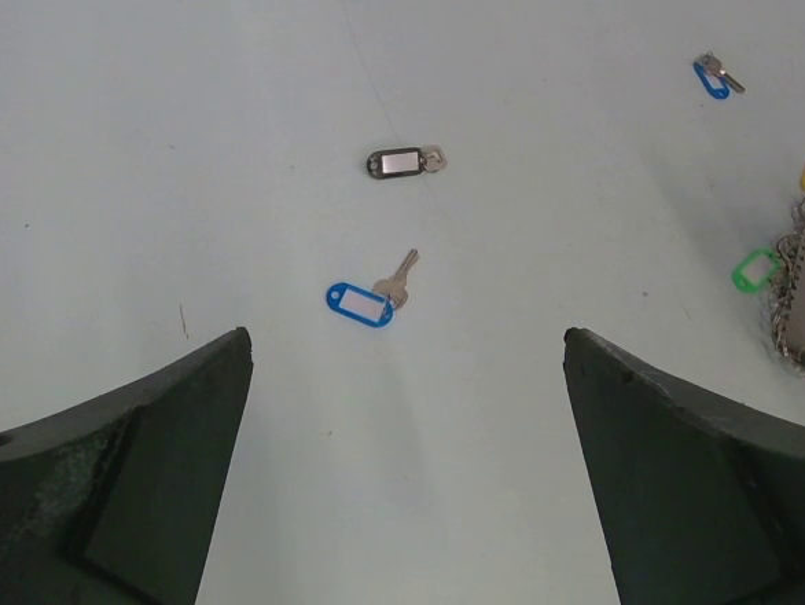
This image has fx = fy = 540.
Question: What lateral offset do the fingertips have to make up to be aligned with the blue-tagged key at <349, 301>?
Answer: 4.1 centimetres left, approximately.

Question: What lateral offset do the fingertips have to make up to be aligned with the silver key at <393, 288>?
Answer: 1.0 centimetres left, approximately.

Question: Still short of the blue-tagged key at <349, 301> after the jaws advance 36 centimetres straight ahead? (yes/no)
Answer: No.

